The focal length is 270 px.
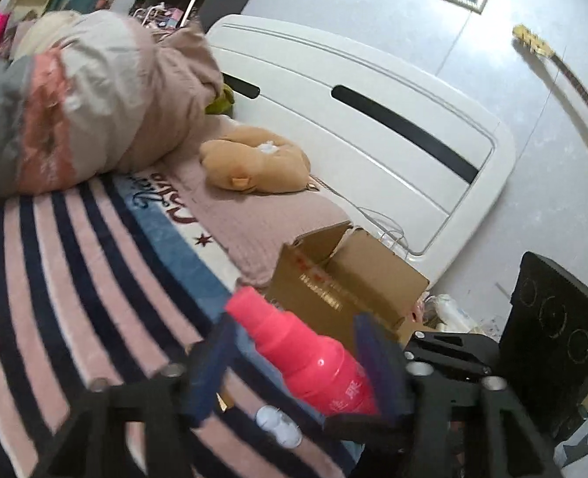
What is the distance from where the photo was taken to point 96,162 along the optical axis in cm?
41.5

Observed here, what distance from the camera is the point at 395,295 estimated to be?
379 millimetres

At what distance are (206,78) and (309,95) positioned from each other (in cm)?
39.9

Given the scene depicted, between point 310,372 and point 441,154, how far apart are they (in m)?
0.764

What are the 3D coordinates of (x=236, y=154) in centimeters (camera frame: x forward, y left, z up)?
(53.3, 12.1, 17.7)

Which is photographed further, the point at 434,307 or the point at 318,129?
the point at 318,129

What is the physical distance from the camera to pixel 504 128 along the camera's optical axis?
557 millimetres

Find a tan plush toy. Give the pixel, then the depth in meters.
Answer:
(253, 164), 0.543 meters

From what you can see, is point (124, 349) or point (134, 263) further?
point (134, 263)

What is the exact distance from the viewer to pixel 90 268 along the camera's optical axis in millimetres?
308

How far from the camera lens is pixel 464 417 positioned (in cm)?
6.0

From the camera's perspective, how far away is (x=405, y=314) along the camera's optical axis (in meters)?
0.367

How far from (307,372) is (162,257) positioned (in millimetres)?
379

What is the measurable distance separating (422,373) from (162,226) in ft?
1.640

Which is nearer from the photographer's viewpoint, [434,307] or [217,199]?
[217,199]

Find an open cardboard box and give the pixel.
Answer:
[350,284]

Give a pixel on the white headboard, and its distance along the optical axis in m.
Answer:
[363, 126], 0.770 m

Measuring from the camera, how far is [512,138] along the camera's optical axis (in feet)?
1.795

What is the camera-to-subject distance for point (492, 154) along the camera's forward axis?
0.588 metres

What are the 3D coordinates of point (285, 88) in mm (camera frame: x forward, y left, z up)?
(889, 33, 561)

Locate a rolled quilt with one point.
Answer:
[56,118]
